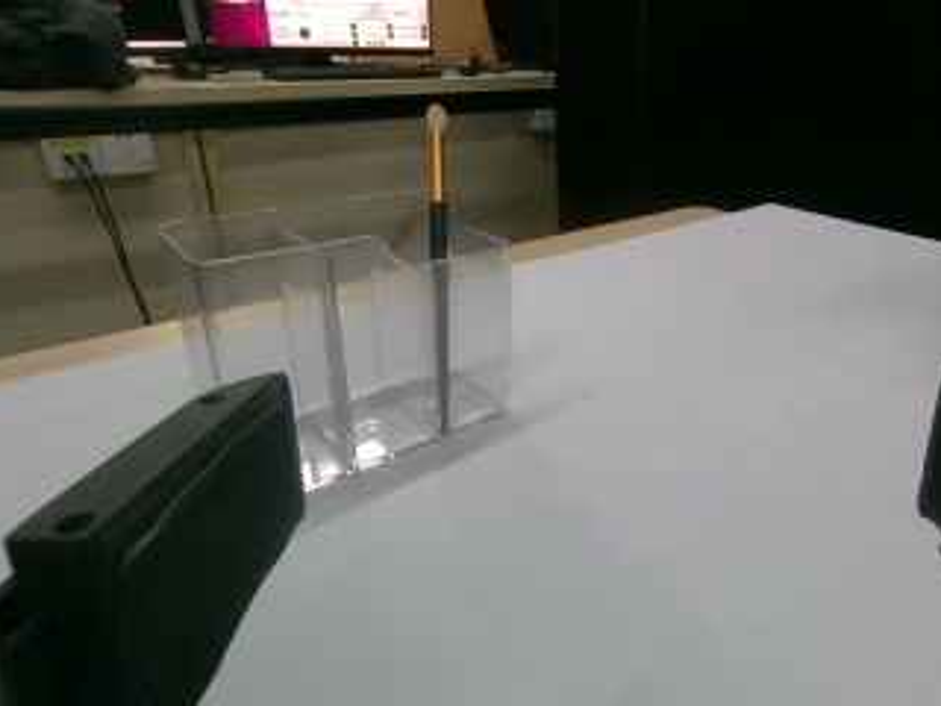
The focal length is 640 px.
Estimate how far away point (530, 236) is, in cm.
209.3
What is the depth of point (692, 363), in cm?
37.3
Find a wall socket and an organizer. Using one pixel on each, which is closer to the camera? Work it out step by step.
Wall socket: pixel (119, 154), depth ≈ 120.0 cm
Organizer: pixel (316, 295), depth ≈ 22.9 cm
Compare the depths: 22.9 < 120.0
Closer to the camera: organizer
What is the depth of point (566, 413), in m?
0.320
